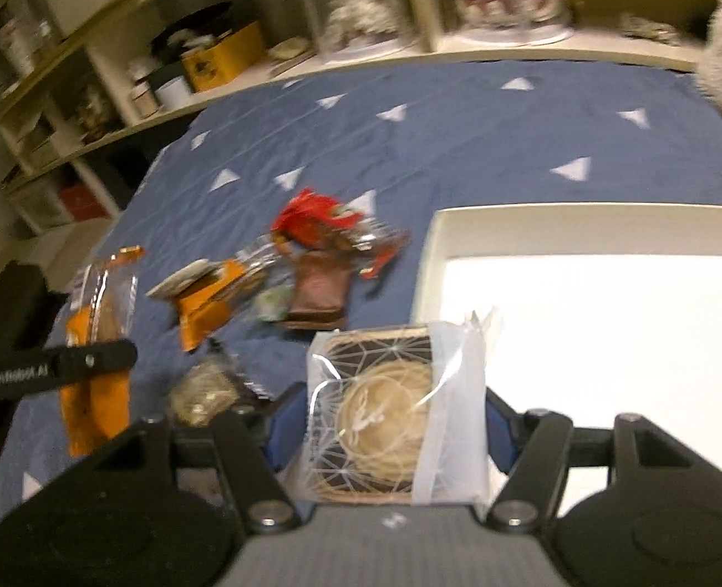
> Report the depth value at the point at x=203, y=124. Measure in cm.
Approximately 60.7 centimetres
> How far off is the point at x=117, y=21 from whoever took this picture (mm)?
Approximately 668 millimetres
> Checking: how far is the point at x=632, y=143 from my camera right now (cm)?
Approximately 34.1 centimetres
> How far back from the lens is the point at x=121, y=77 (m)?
Approximately 0.731 metres
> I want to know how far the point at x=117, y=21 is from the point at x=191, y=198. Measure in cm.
Approximately 64.1 centimetres
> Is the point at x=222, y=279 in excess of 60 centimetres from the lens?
Nope
